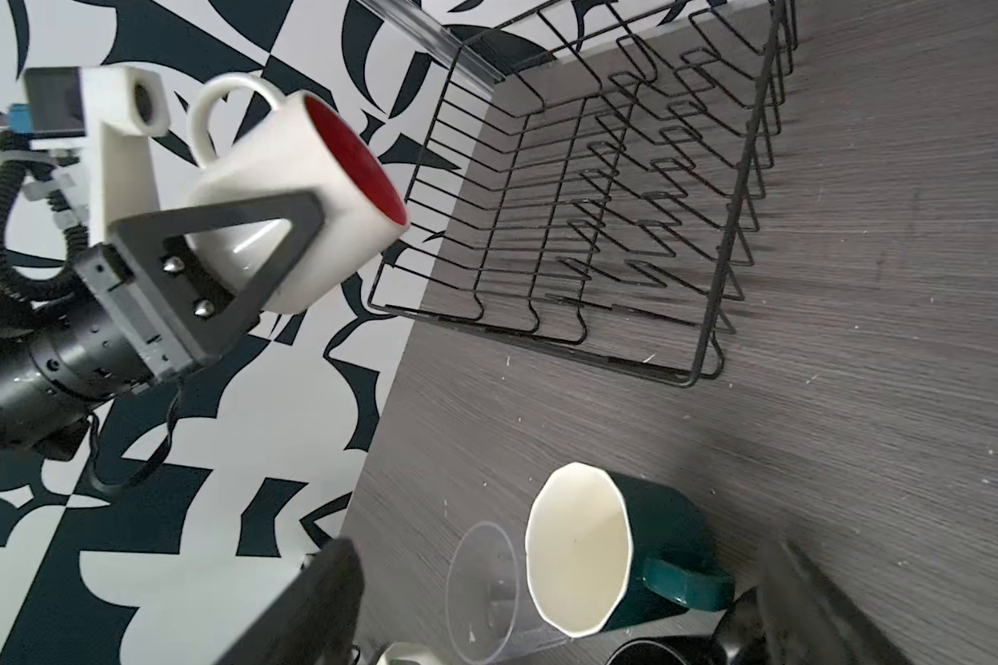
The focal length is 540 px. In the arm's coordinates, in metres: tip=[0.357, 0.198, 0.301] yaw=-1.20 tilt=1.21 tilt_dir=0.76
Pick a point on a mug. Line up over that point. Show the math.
Mug: at (302, 178)
Where the gripper would land: (987, 612)
Offset right in the picture ≈ -0.151 m
Offset up in the picture ≈ 0.157 m
Picture right, in the arm's axes = (cos(yaw), sin(yaw)) = (cos(-1.20), sin(-1.20)) = (0.362, -0.932)
Picture up, in the arm's axes = (-sin(yaw), cos(yaw)) = (0.932, 0.362)
Move = offset right × picture right + offset up × picture up = -0.151 × (0.362, -0.932) + 0.157 × (0.932, 0.362) = (0.092, 0.198) m
Target = tip + move = (0.357, 0.198) + (0.092, 0.198) = (0.449, 0.396) m
Distance to move = √(0.092² + 0.198²) = 0.218 m
Lined up to begin with (within 0.02 m)? 0.218 ≥ 0.02, so no
